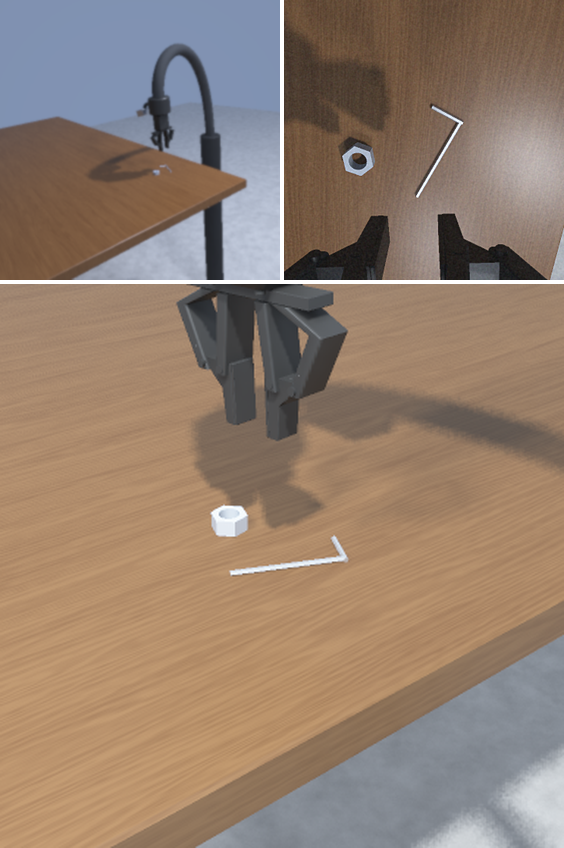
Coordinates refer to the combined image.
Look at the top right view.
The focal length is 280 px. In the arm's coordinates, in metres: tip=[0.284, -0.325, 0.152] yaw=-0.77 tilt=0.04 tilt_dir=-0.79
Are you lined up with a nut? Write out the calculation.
Nut: pixel (356, 166)
Spot straight below the gripper: (414, 164)
Error right in the picture ≈ -0.042 m
Error up in the picture ≈ 0.003 m
Picture right, in the arm's axes = (cos(yaw), sin(yaw)) = (cos(-0.77), sin(-0.77)) = (0.718, -0.696)
Picture up, in the arm's axes = (-sin(yaw), cos(yaw)) = (0.696, 0.718)
Move = error right × picture right + error up × picture up = -0.042 × (0.718, -0.696) + 0.003 × (0.696, 0.718) = (-0.028, 0.031) m
New position = tip + move = (0.284, -0.325) + (-0.028, 0.031) = (0.256, -0.294) m
Length of the move = √((-0.028)² + 0.031²) = 0.042 m
Lined up (within 0.02 m)? 0.042 ≥ 0.02, so no
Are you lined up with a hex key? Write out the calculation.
Hex key: pixel (443, 149)
Spot straight below the gripper: (414, 164)
Error right in the picture ≈ 0.021 m
Error up in the picture ≈ 0.012 m
Picture right, in the arm's axes = (cos(yaw), sin(yaw)) = (cos(-0.77), sin(-0.77)) = (0.718, -0.696)
Picture up, in the arm's axes = (-sin(yaw), cos(yaw)) = (0.696, 0.718)
Move = error right × picture right + error up × picture up = 0.021 × (0.718, -0.696) + 0.012 × (0.696, 0.718) = (0.023, -0.006) m
New position = tip + move = (0.284, -0.325) + (0.023, -0.006) = (0.307, -0.331) m
Length of the move = √(0.023² + (-0.006)²) = 0.024 m
Lined up (within 0.02 m)? 0.024 ≥ 0.02, so no
